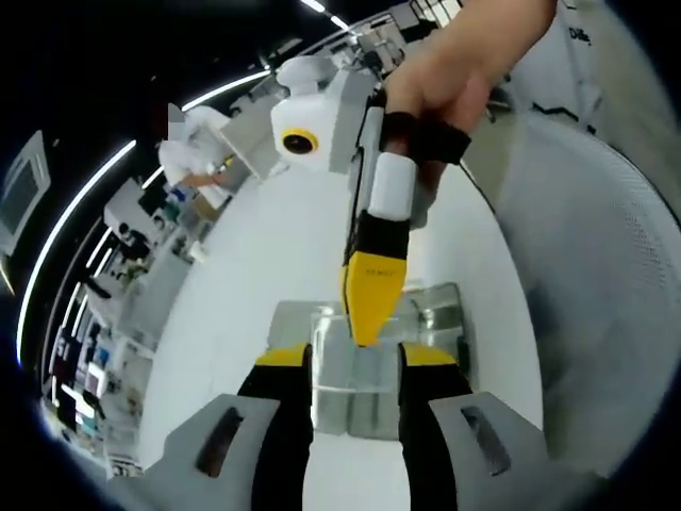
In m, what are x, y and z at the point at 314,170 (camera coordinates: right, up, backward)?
(-0.128, 0.274, -0.770)

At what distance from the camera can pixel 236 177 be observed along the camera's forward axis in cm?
131.6

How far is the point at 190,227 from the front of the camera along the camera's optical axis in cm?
221.6

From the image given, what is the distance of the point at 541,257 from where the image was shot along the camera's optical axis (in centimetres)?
20.0

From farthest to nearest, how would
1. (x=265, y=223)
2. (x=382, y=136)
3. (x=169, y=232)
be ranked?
1. (x=169, y=232)
2. (x=265, y=223)
3. (x=382, y=136)

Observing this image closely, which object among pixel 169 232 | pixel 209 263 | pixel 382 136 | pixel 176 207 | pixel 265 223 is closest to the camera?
pixel 382 136

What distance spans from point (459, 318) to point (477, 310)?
5.7 centimetres

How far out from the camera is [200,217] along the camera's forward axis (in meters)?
2.400

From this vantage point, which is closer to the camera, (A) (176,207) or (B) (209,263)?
(B) (209,263)

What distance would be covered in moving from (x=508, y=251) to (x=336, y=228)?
0.331 meters

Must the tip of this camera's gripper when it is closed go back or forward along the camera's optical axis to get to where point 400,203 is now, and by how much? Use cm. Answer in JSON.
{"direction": "back", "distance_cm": 3.5}

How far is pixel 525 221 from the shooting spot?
225 millimetres

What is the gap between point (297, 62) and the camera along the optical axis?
0.382ft

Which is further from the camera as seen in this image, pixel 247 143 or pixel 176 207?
pixel 176 207

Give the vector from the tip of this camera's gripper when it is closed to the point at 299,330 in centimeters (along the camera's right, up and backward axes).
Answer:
(-6.3, -5.8, -15.2)

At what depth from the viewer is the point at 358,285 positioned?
0.086 meters

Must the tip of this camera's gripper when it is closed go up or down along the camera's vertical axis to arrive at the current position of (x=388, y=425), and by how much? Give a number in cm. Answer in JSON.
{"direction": "down", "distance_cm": 14.8}

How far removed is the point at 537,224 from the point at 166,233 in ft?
11.822

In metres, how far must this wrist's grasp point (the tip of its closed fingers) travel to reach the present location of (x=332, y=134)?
0.126

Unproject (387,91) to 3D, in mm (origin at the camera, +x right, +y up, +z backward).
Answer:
(25, 103, -121)

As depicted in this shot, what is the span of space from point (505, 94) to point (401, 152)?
9.314 feet

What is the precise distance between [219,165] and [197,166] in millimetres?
147

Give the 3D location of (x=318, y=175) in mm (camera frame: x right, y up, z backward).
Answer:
(-105, 242, -725)

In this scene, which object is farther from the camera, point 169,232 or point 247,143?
point 169,232

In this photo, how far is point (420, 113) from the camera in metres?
0.118

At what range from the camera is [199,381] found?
15.30 inches

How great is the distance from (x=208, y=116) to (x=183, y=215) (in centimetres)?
160.9
